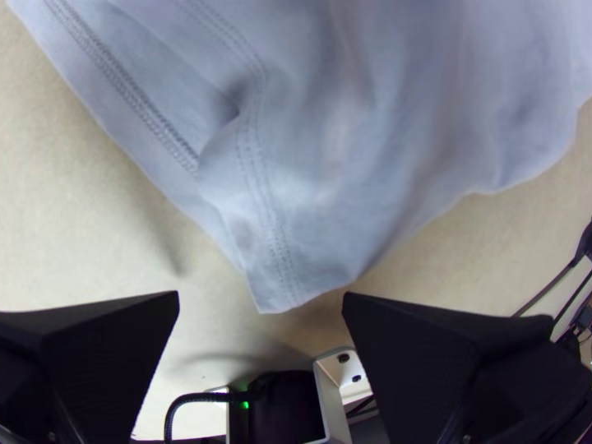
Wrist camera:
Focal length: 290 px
Q1. How distant is point column 479, row 101 from point column 117, row 339?
A: 24.1 centimeters B: 15.0 centimeters
A1. B

Q2. From the camera, how far is point column 348, row 344?
A: 16.5 centimeters B: 34.4 centimeters
A2. A

Q3. Which of the two, point column 390, row 174 or point column 117, row 339, is further from the camera?
A: point column 117, row 339 B: point column 390, row 174
A3. B

Q4. Tell me the distance from the camera to point column 436, row 58.
A: 2.0 centimeters B: 8.1 centimeters C: 1.0 centimeters D: 4.1 centimeters
A4. B

Q5. how far away is point column 479, row 101 from the camera in this shot
A: 9.2 centimeters B: 15.6 centimeters
A5. A

Q6. Range to point column 184, row 76?
A: 23.2 centimeters B: 12.9 centimeters C: 7.2 centimeters
A6. C

Q7. I want to know how far point column 455, row 39 is from the camera.
A: 35.4 centimeters B: 16.6 centimeters C: 75.7 centimeters D: 7.7 centimeters
A7. D

